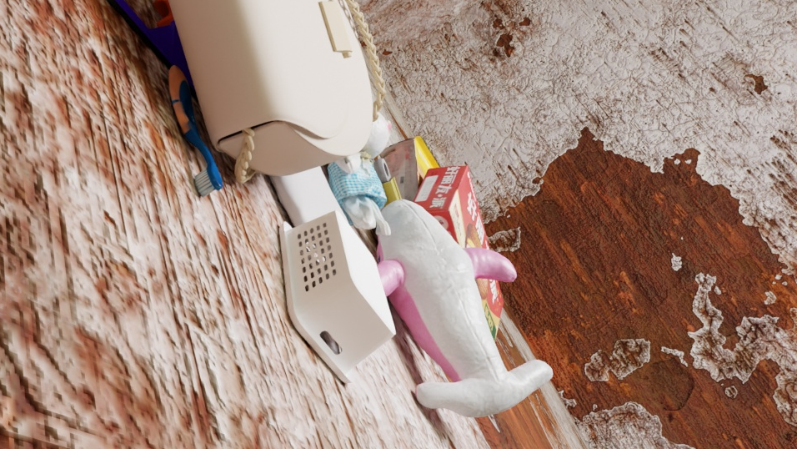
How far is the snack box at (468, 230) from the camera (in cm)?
102.2
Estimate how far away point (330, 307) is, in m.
0.561
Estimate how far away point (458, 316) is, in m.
0.762
